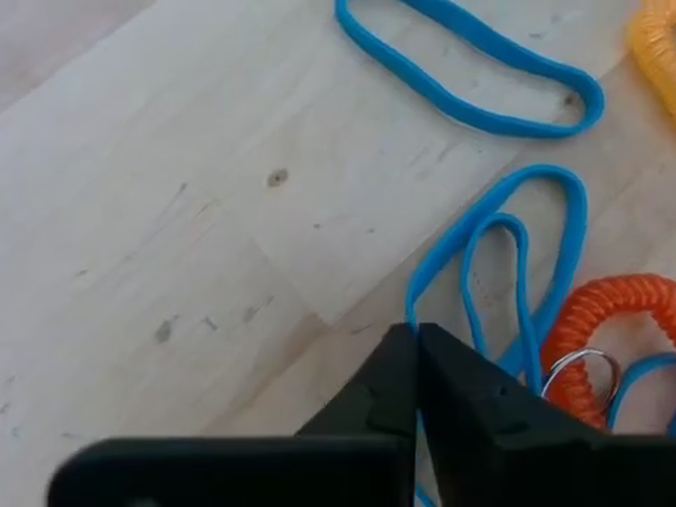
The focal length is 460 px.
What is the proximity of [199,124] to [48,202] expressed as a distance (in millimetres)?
41

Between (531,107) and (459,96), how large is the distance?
0.070 ft

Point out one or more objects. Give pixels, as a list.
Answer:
- blue ring (524, 264)

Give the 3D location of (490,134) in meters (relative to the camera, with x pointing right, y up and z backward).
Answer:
(0.043, 0.033, -0.125)

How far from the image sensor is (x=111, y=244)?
0.385 feet

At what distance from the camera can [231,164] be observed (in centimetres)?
12.1

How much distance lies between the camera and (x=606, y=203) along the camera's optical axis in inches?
4.90

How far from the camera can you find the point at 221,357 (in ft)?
0.379

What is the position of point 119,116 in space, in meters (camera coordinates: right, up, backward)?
(-0.056, 0.035, -0.121)

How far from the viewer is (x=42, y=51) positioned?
122mm

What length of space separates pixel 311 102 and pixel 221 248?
46 mm

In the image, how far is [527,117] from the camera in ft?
0.413

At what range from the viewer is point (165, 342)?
0.378ft

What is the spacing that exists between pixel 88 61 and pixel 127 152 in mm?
26

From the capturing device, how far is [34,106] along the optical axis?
0.394 feet
